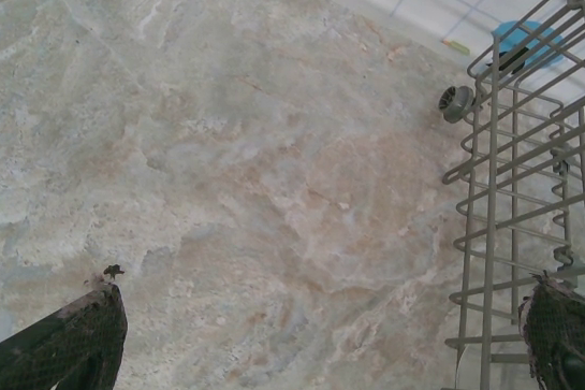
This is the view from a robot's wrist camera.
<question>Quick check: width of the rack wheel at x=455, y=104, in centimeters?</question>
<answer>3.4 cm</answer>
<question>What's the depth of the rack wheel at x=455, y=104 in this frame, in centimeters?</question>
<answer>37.6 cm</answer>
